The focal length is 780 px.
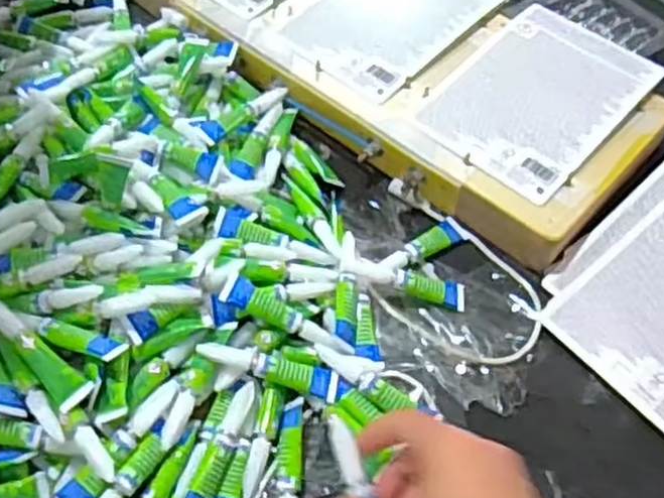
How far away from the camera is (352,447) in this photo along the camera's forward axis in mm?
391

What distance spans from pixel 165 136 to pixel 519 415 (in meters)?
0.294

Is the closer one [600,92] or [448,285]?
[448,285]

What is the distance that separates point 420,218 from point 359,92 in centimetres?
10.3

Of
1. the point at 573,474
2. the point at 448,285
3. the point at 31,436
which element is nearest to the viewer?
the point at 31,436

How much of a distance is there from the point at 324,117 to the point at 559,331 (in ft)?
0.728

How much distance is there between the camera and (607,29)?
0.679 metres

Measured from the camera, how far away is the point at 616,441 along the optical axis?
1.511 ft

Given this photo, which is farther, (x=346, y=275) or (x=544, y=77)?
(x=544, y=77)

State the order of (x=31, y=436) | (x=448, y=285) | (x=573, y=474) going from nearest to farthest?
(x=31, y=436) → (x=573, y=474) → (x=448, y=285)

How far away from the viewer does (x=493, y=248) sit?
531 millimetres

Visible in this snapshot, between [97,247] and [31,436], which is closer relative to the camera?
[31,436]

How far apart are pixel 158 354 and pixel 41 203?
0.126m

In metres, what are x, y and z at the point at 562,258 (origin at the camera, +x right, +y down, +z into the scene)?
(0.151, 0.006, 0.521)

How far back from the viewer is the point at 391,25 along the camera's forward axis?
60.1cm

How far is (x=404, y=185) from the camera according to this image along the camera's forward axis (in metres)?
0.542

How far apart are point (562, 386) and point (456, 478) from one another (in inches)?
6.66

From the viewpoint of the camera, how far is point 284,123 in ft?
1.875

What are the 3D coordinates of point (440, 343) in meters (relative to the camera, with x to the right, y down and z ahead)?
(0.067, 0.058, 0.489)

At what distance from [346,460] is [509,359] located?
146 mm

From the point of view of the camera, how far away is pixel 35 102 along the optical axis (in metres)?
0.521

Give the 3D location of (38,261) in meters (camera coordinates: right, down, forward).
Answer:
(-0.171, 0.007, 0.447)

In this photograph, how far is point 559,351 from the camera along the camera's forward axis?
0.489 m
